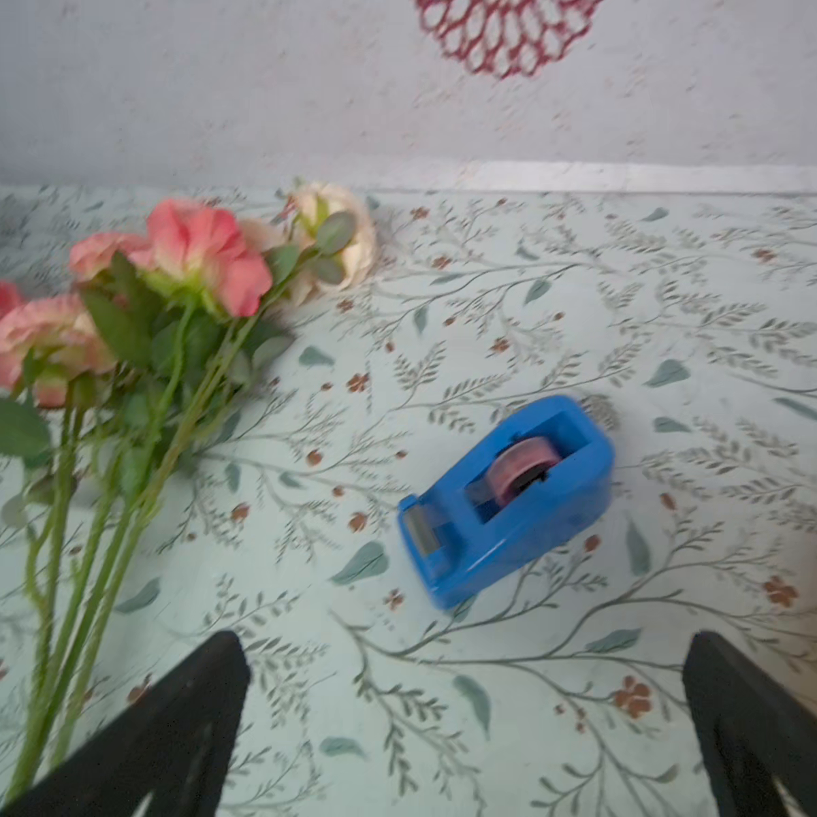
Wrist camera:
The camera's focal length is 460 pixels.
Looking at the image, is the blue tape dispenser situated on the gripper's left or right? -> right
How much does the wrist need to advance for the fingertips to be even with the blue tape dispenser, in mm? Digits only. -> 122
